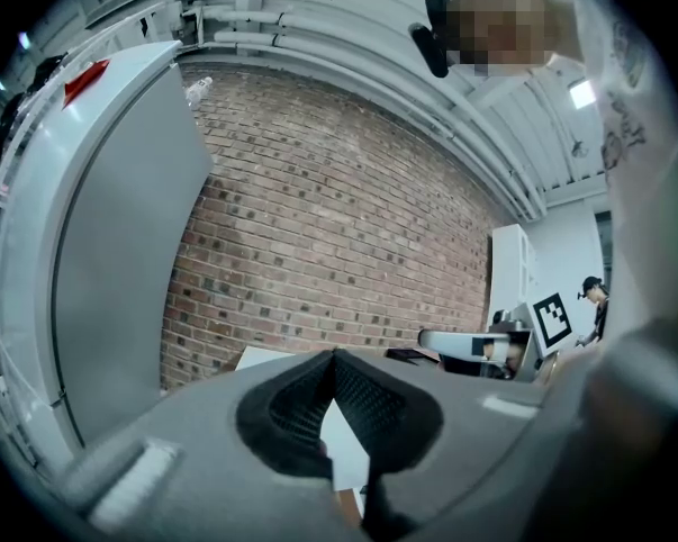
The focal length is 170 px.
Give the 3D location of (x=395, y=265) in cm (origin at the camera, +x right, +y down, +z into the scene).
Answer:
(32.0, -2.9, 93.7)

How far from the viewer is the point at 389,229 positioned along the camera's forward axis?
36.96 inches

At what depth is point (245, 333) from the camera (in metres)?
0.67

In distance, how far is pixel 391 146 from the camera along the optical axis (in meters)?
1.00

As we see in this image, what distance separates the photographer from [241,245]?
0.68 meters

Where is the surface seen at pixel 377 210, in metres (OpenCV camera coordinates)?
(0.218, -0.342, 0.919)

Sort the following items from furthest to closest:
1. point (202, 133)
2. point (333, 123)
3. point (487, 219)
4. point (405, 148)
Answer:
point (487, 219)
point (405, 148)
point (333, 123)
point (202, 133)

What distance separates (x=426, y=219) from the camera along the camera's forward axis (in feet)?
3.44

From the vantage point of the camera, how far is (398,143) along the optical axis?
3.366 feet

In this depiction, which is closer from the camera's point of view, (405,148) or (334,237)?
(334,237)

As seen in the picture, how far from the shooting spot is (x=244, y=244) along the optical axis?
27.10 inches

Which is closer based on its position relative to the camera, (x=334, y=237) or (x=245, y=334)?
(x=245, y=334)

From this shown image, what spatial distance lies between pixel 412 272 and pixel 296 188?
803 mm

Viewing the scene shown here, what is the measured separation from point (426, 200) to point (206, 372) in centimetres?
163.4

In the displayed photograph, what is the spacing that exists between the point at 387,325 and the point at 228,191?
1.07m

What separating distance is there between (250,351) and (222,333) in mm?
155

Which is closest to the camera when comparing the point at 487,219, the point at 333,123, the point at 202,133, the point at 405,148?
the point at 202,133

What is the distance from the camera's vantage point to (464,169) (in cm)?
130.8

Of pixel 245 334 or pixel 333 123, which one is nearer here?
pixel 245 334

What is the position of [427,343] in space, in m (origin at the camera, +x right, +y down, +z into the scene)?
(0.103, 0.084, 0.175)

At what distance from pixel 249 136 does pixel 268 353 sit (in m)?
1.10

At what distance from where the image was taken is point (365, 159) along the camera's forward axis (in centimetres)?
91.9

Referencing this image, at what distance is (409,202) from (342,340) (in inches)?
36.29
